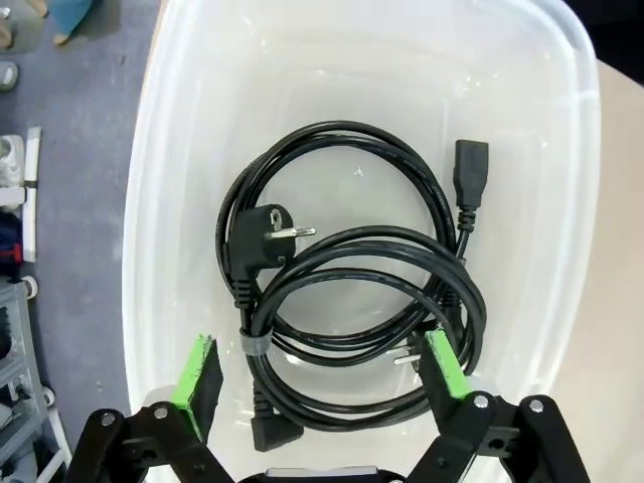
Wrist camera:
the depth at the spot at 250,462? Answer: The camera is 28.8 cm from the spot at 250,462.
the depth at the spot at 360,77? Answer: The camera is 22.7 cm from the spot at 360,77.
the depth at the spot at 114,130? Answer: The camera is 103.2 cm from the spot at 114,130.
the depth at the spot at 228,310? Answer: The camera is 24.7 cm from the spot at 228,310.
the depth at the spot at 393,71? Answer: The camera is 22.6 cm from the spot at 393,71.
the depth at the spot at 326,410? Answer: The camera is 23.3 cm from the spot at 326,410.
